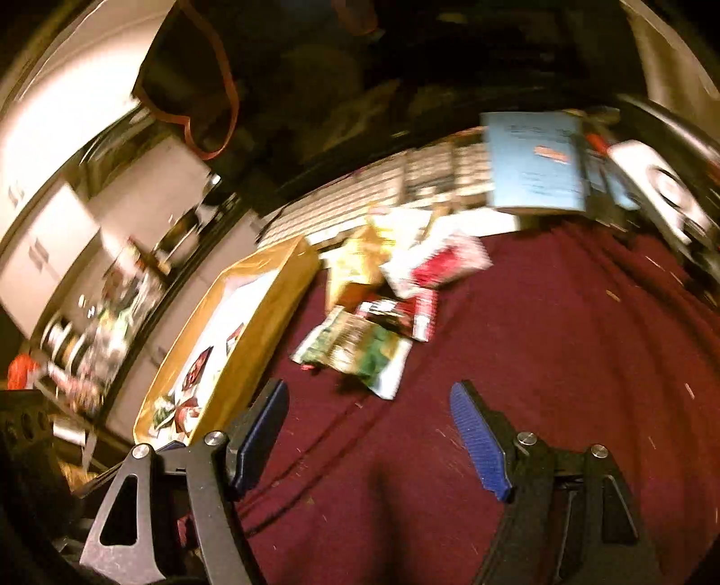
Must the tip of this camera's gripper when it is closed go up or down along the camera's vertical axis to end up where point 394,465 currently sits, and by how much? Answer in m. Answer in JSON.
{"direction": "down", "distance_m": 0.048}

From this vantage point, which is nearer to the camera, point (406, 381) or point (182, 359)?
point (406, 381)

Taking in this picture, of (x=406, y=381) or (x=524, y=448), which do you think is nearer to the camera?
(x=524, y=448)

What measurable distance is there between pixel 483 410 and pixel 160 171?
1852mm

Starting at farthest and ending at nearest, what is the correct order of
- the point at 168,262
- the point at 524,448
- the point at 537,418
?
the point at 168,262 > the point at 537,418 > the point at 524,448

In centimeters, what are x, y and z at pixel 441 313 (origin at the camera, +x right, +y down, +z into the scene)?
(5.2, 0.3, 18.8)

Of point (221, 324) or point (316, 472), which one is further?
point (221, 324)

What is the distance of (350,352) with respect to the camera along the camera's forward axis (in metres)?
0.163

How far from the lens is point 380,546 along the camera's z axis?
103mm

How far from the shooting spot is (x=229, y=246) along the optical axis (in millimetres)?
1084

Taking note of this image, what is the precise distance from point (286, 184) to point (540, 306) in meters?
0.423

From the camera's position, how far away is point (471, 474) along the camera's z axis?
4.33 inches

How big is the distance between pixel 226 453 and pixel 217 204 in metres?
1.556

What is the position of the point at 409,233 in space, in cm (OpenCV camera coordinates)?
(3.5, -5.9, 21.5)

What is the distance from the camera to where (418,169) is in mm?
284

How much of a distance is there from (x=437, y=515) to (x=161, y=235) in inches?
66.26

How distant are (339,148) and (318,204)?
0.088 meters

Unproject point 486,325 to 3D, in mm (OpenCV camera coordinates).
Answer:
(75, 10, 161)

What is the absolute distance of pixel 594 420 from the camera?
8.9 centimetres

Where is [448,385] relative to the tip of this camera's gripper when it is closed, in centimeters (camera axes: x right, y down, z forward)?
(4.6, 0.7, 2.1)

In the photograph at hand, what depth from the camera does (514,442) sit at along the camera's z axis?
0.067 meters

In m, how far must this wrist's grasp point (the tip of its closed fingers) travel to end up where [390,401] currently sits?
0.044

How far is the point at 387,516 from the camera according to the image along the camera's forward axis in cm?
11.4

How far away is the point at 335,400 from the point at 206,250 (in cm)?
107.9

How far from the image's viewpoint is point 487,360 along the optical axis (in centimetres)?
14.6

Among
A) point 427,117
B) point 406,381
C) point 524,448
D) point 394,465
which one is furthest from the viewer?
point 427,117

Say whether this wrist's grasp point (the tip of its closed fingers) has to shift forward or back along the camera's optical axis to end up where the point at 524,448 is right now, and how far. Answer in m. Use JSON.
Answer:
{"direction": "back", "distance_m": 0.066}
